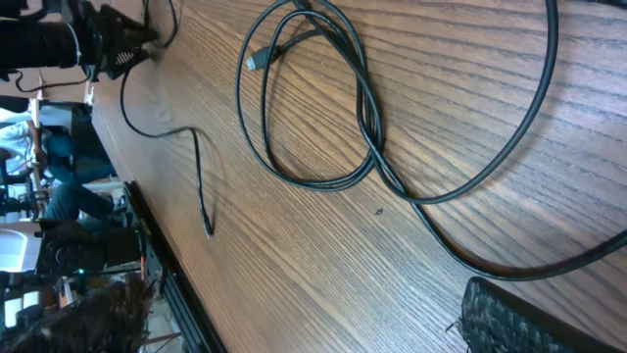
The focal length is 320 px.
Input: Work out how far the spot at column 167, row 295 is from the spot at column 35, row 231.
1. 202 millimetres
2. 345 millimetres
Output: 1
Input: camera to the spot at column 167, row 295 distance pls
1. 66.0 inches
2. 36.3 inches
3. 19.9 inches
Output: 3
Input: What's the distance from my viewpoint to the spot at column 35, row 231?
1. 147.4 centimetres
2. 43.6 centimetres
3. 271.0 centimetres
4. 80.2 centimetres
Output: 2
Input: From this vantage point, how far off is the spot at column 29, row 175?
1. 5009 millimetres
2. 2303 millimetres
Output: 2
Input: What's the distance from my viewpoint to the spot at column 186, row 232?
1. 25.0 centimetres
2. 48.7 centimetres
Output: 2
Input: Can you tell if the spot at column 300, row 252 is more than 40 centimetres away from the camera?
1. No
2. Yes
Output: 1
